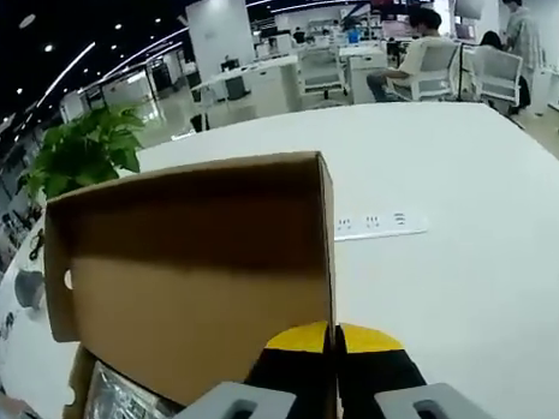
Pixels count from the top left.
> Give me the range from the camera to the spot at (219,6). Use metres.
3.822
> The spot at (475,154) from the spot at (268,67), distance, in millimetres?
2665
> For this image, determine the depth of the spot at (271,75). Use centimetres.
260.6
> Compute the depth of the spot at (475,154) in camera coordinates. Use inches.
16.4
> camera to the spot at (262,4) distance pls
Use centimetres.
427.1
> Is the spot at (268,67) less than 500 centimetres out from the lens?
Yep
